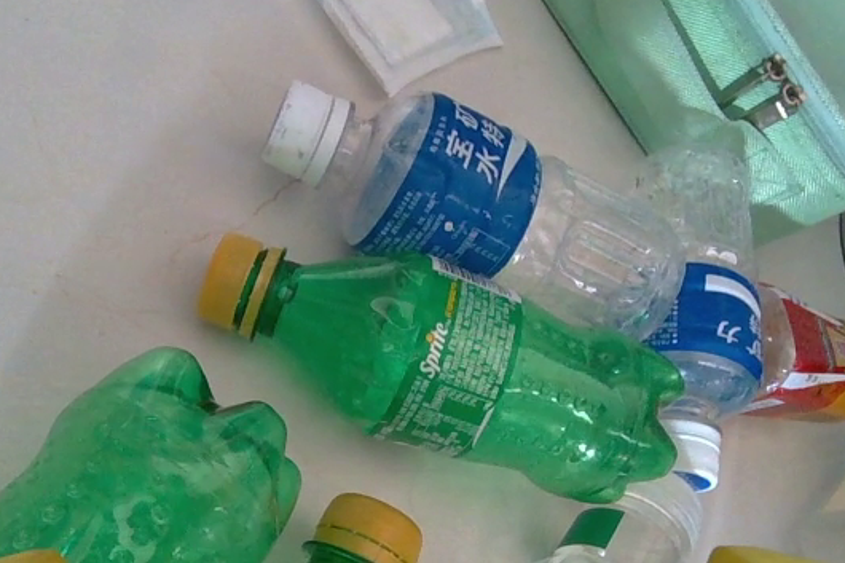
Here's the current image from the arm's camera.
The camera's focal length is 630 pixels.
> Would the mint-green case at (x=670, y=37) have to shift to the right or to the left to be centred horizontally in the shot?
left
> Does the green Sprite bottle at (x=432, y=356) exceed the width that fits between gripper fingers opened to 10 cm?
no
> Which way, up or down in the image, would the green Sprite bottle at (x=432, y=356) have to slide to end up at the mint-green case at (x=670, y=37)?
up
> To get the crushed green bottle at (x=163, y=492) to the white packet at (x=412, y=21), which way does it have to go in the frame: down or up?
up
